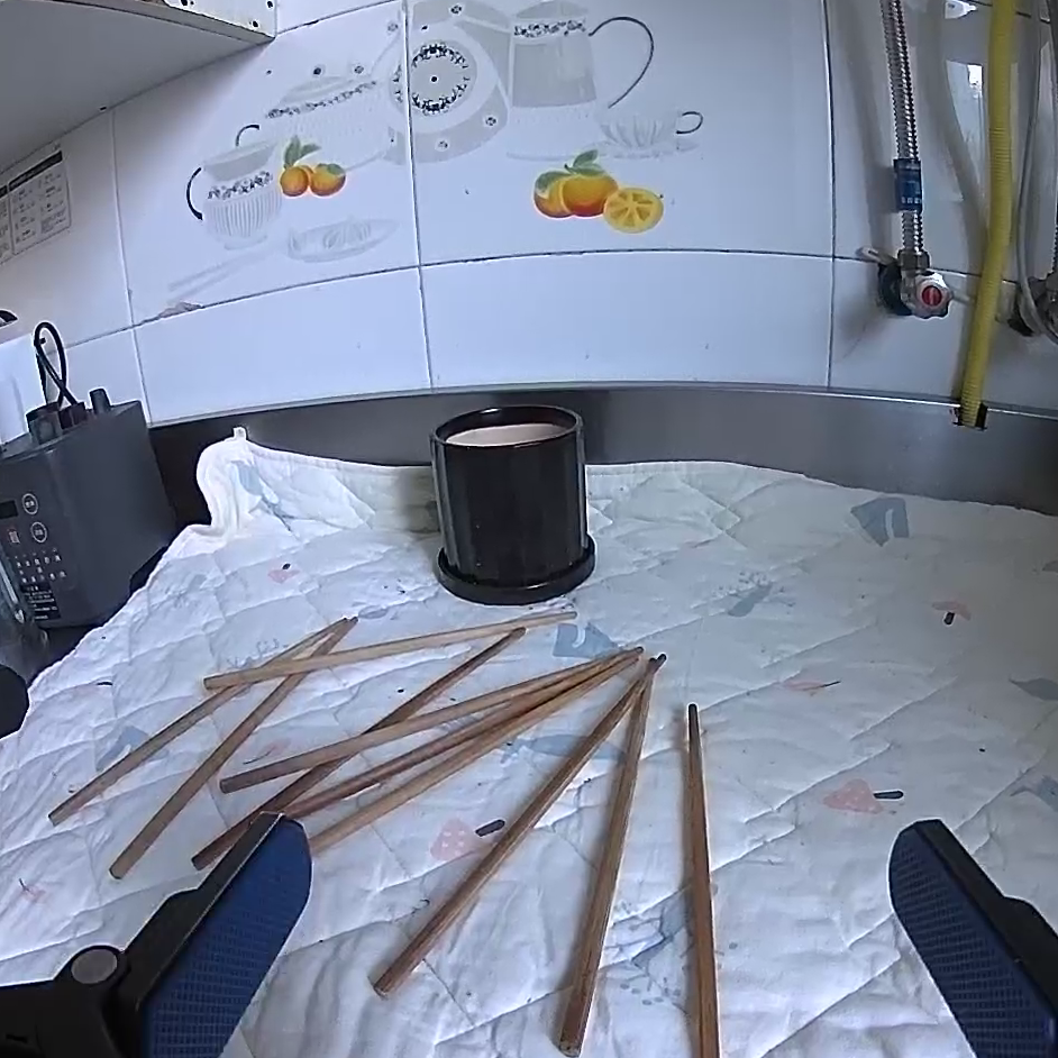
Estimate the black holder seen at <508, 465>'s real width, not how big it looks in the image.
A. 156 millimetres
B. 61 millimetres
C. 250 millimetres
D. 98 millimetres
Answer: D.
